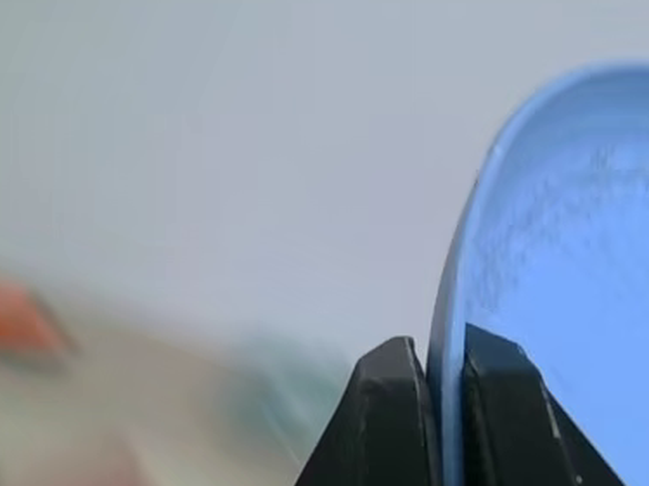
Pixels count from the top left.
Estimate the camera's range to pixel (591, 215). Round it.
15 cm
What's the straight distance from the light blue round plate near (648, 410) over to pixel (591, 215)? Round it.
4 cm
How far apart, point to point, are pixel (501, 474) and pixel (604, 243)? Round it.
10 cm
